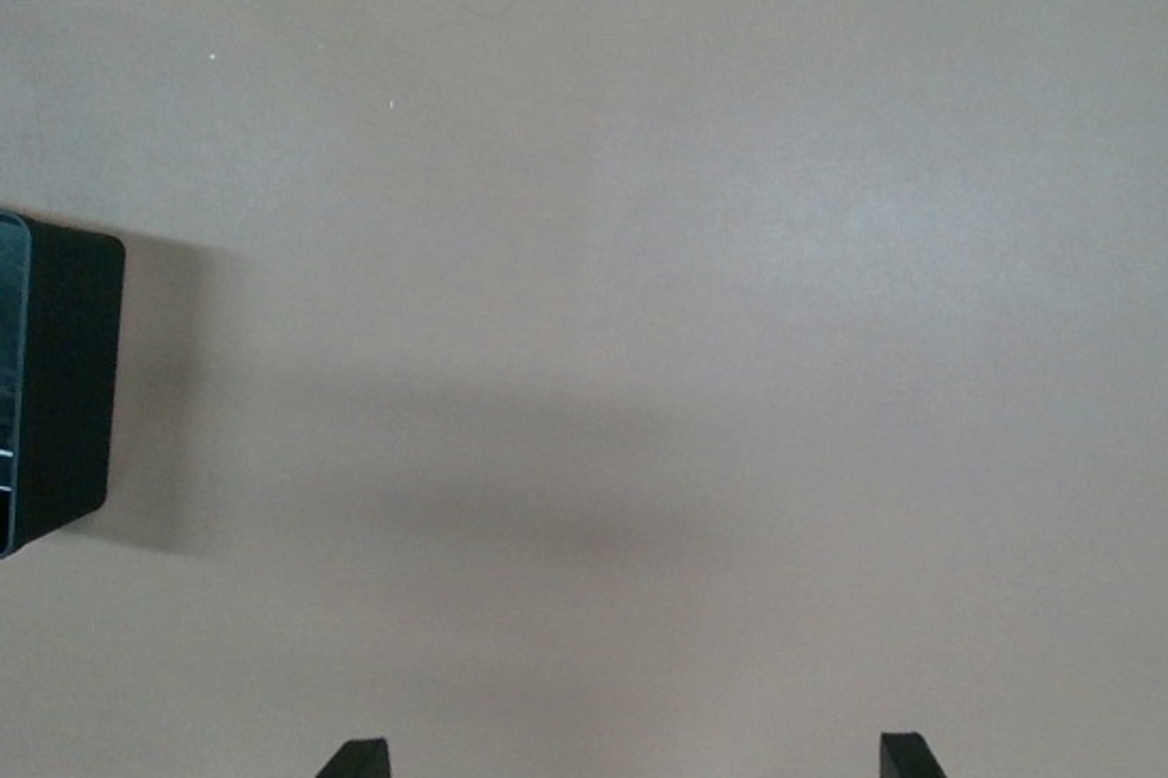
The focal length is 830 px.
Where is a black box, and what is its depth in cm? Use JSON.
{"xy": [58, 273], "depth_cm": 56.7}
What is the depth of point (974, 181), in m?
0.607
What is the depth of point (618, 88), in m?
0.606
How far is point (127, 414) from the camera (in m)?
0.666
